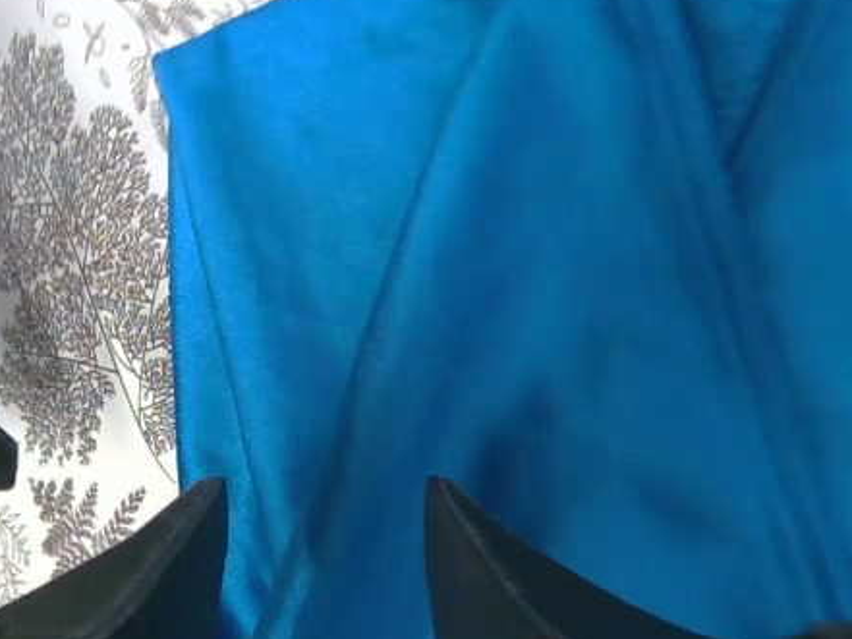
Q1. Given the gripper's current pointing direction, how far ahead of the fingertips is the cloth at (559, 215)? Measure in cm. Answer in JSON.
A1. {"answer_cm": 5.0}

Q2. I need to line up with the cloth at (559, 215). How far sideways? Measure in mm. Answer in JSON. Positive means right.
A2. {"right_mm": 49}

